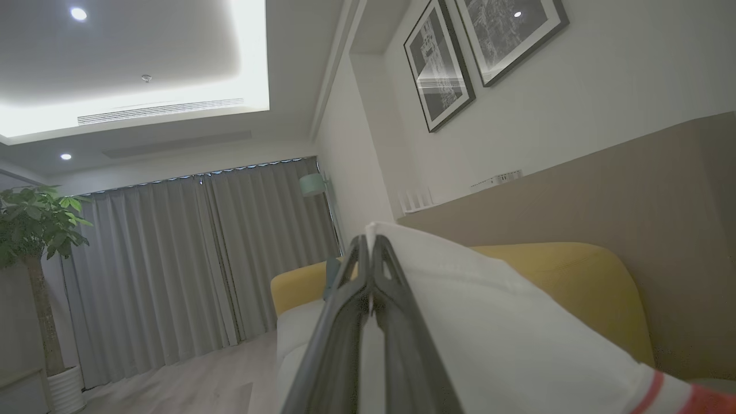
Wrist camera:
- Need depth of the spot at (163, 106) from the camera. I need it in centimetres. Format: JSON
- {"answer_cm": 265.3}
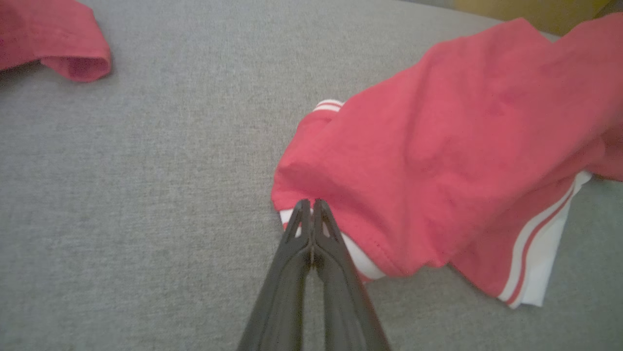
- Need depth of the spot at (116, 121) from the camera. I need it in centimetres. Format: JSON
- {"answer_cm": 13.8}
